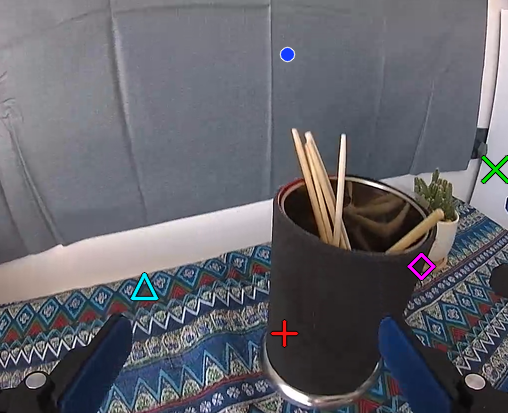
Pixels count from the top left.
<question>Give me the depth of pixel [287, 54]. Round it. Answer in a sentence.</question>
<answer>I'd say 40cm.</answer>
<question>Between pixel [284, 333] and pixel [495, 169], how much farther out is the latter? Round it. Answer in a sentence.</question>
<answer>It's 45cm farther away.</answer>
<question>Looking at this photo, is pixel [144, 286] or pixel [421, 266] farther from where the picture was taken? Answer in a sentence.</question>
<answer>Pixel [144, 286] sits farther back.</answer>
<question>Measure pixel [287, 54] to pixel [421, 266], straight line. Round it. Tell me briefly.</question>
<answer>Roughly 35cm.</answer>
